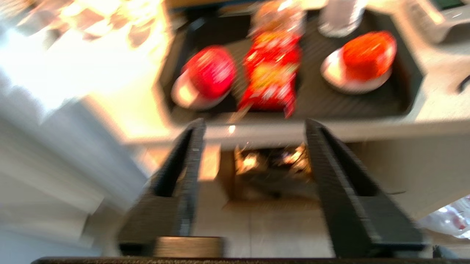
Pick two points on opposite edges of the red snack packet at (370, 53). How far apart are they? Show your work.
Real span ≈ 7.0 cm
Endpoints: (365, 34), (376, 77)
Apparent span = √((376 − 365)² + (77 − 34)²) = 44 px
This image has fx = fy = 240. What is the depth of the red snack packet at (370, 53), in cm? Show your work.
Distance from the camera = focal length × real span ÷ apparent span = 240 × 7.0 ÷ 44 = 38.2 cm
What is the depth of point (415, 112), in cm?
35.1
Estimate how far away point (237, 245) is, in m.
1.080
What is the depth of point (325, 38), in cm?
46.5
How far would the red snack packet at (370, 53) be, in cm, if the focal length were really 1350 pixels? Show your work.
Distance from the camera = focal length × real span ÷ apparent span = 1350 × 7.0 ÷ 44 = 214.8 cm
